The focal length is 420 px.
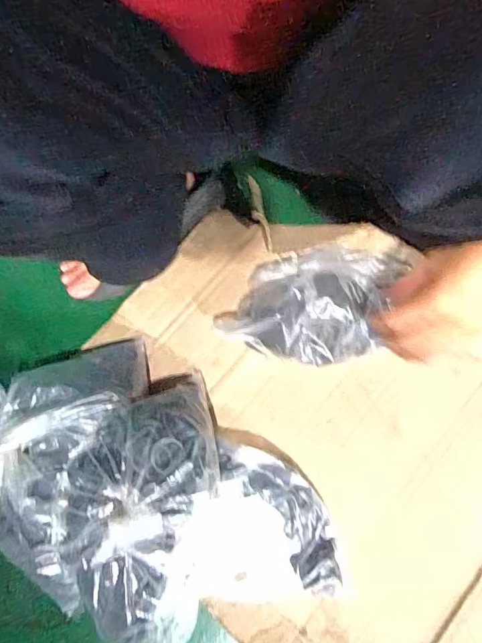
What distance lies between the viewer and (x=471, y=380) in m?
0.467

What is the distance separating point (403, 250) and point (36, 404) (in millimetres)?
422

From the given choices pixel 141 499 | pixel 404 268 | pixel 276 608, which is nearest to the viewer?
pixel 141 499

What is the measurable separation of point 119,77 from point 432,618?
0.599m

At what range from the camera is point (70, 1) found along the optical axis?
385mm

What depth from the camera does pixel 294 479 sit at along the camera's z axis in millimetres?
430

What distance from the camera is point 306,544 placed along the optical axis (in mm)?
418

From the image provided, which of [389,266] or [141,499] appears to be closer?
[141,499]

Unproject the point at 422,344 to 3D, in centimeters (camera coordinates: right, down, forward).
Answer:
(15.1, 1.9, 35.1)

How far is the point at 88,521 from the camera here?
0.379 metres

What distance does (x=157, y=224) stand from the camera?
1.639 feet

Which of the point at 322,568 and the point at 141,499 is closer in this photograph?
the point at 141,499

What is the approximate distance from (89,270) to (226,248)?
0.559 ft

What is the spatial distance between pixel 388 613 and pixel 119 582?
0.256 meters

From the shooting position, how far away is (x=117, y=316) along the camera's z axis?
1.728 feet

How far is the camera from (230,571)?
414 millimetres

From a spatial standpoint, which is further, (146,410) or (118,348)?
(118,348)

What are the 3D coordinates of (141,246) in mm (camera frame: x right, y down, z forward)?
(-118, -89, 502)

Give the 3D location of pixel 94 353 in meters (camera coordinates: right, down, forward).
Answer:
(-0.166, 0.037, 0.477)

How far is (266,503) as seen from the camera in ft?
1.425

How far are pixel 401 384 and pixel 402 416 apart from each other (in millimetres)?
36

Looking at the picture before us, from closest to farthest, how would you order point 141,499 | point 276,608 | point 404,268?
point 141,499 → point 276,608 → point 404,268

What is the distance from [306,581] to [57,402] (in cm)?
30.1
